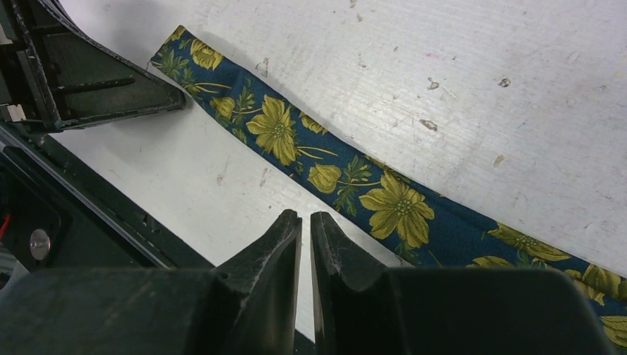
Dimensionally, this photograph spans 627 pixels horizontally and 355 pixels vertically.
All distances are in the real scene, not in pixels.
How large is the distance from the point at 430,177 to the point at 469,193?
0.075 ft

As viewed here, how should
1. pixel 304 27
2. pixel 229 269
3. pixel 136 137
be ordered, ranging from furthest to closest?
pixel 136 137 → pixel 304 27 → pixel 229 269

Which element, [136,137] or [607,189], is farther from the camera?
[136,137]

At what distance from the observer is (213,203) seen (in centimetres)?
24.3

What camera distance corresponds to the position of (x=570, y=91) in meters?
0.164

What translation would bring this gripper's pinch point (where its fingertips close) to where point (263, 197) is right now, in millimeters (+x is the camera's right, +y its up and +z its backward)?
(-31, 4, -78)

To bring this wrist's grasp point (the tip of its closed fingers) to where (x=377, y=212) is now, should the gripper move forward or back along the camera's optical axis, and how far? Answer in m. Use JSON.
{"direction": "forward", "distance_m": 0.041}

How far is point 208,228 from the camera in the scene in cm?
24.3

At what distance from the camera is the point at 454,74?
185 mm

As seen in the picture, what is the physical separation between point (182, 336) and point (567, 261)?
190 millimetres

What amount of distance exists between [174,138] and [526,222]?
0.815 ft

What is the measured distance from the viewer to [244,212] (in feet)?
0.763

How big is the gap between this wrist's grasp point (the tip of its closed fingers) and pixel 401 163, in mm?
77

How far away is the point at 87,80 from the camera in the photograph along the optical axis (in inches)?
8.54

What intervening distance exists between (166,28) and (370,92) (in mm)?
187

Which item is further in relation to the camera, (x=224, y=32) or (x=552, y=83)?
(x=224, y=32)

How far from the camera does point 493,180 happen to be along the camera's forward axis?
175 millimetres

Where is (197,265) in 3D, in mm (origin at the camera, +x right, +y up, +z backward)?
(-88, -69, -247)

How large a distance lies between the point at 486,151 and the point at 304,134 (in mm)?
106

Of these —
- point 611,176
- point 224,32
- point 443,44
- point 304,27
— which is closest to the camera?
point 611,176

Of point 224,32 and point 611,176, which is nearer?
point 611,176

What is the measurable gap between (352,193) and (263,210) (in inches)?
2.67

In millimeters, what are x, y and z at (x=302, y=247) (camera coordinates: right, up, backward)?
(-6, -47, -213)

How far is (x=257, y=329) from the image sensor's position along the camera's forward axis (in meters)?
0.055

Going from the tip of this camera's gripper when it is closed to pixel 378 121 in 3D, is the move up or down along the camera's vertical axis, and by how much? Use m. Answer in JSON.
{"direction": "up", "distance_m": 0.053}

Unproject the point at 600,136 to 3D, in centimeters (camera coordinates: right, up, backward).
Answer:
(14.5, 2.0, -15.9)

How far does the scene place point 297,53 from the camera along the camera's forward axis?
0.730 ft
